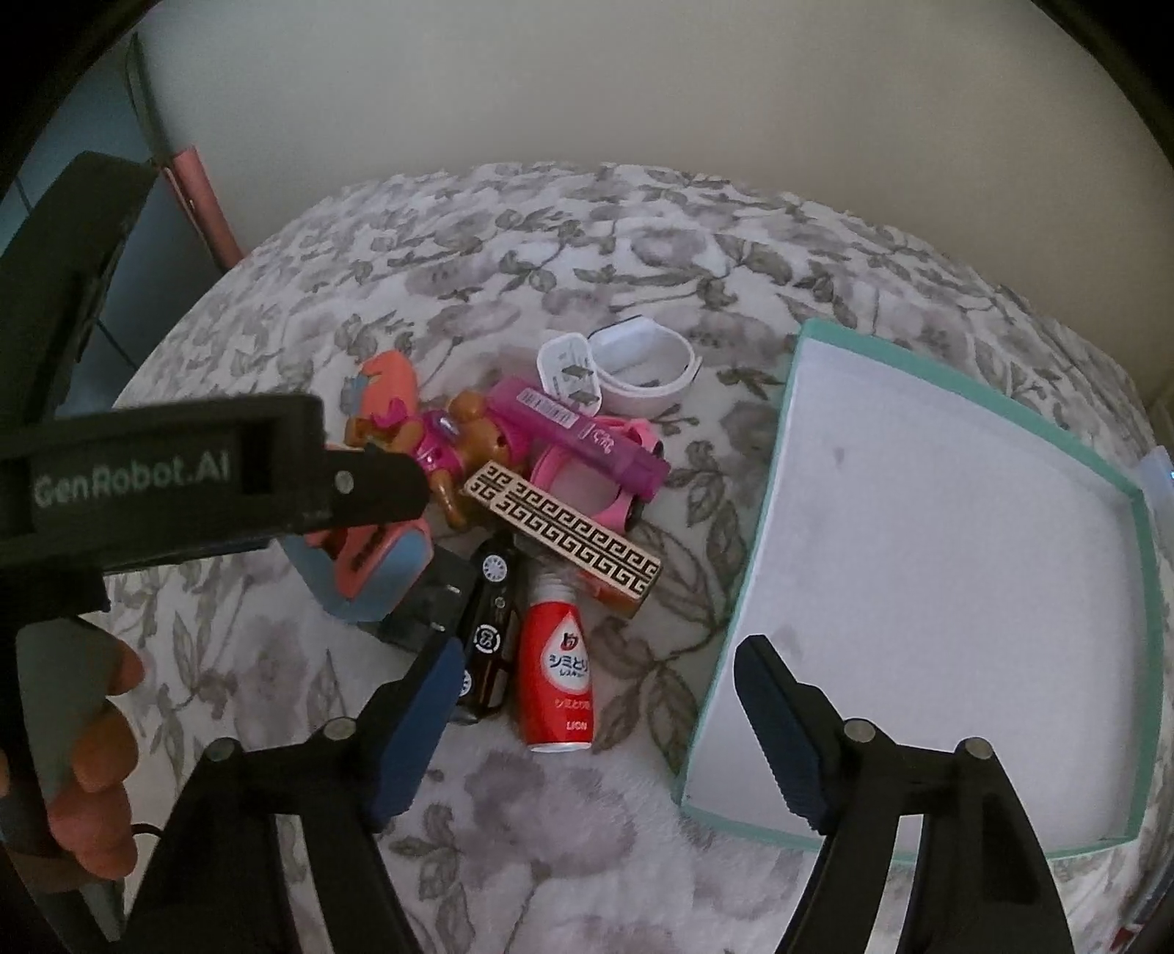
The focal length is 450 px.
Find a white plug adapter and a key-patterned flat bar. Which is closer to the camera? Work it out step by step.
White plug adapter: pixel (569, 371), depth: about 18.7 cm
Key-patterned flat bar: pixel (566, 544), depth: about 15.8 cm
Compare the depths: 15.8 < 18.7
Closer: key-patterned flat bar
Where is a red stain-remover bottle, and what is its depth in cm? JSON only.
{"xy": [560, 665], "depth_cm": 14.8}
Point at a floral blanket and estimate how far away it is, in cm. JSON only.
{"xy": [514, 823], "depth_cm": 13.9}
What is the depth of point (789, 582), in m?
0.17
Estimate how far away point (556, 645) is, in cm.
15.1
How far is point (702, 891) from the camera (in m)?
0.12
